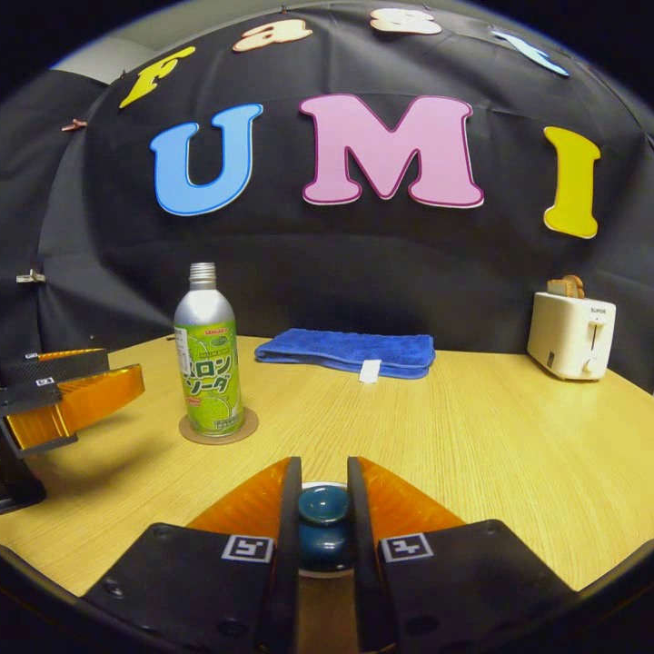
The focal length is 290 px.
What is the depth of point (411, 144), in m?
0.47
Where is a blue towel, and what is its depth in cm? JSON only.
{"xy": [339, 351], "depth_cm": 62.5}
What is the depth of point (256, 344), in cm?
72.5
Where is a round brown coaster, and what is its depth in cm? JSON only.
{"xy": [242, 434], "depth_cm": 30.4}
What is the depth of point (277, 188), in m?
0.58
